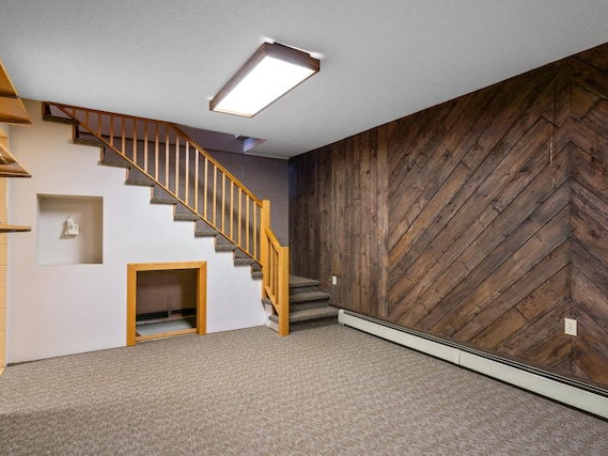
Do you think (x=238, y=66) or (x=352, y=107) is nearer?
(x=238, y=66)

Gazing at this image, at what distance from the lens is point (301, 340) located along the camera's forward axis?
3637 mm

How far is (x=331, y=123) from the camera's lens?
3.76 m

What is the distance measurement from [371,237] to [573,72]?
7.62ft

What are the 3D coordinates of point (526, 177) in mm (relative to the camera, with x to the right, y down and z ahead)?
(1709, -386, 2569)

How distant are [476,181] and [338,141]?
207cm

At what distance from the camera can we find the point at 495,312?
276 centimetres

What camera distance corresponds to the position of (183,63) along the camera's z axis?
2.44 m

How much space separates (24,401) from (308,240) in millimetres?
3598

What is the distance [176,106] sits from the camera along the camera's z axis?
3240mm

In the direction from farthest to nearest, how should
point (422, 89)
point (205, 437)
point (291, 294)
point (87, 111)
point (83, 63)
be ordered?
1. point (291, 294)
2. point (87, 111)
3. point (422, 89)
4. point (83, 63)
5. point (205, 437)

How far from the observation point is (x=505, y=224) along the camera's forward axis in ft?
8.82

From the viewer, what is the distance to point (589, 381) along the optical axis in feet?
7.27

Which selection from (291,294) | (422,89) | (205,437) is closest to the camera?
(205,437)

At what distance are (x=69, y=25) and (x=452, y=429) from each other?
3309 mm

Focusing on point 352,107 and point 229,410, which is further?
point 352,107

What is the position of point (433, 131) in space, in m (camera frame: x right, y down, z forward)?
(1.27, -0.94, 3.27)

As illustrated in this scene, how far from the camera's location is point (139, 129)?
170 inches

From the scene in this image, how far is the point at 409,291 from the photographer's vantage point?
3496 millimetres

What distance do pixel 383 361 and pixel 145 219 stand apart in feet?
9.26

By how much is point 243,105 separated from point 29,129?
2012 millimetres

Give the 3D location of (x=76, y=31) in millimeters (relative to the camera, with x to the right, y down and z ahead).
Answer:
(-1392, -1202, 2031)

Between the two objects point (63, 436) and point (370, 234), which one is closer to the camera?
point (63, 436)
